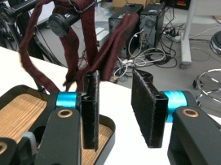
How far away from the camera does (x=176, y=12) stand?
2351 millimetres

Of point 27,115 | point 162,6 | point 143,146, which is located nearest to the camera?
point 143,146

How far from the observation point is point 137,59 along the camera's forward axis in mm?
1538

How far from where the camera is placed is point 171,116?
0.252 ft

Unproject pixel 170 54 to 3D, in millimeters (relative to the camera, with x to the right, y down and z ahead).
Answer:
(523, -243, 1581)

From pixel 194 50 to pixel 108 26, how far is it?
3.295 ft

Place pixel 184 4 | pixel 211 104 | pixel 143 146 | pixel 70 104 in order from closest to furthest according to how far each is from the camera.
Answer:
pixel 70 104 → pixel 143 146 → pixel 211 104 → pixel 184 4

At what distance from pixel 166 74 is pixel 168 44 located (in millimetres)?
485

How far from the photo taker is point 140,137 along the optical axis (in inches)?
9.76

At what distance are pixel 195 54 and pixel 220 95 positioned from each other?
53.2 centimetres

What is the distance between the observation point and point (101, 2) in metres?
2.775

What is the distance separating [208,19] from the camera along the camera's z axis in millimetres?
2148

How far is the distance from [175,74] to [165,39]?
0.586 metres

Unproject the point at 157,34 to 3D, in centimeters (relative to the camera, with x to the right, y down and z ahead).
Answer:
(40.4, -42.3, 157.5)

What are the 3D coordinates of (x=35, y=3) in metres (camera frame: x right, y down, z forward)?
(-0.056, -0.060, 0.128)

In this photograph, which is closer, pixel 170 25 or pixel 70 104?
pixel 70 104

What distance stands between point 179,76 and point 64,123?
139.7cm

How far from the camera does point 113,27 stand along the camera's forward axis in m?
1.442

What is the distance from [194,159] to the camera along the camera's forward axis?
55 millimetres

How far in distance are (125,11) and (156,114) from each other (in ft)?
5.066

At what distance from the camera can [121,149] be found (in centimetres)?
23.5

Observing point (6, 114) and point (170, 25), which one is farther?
point (170, 25)

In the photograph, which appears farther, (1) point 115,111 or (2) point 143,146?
(1) point 115,111
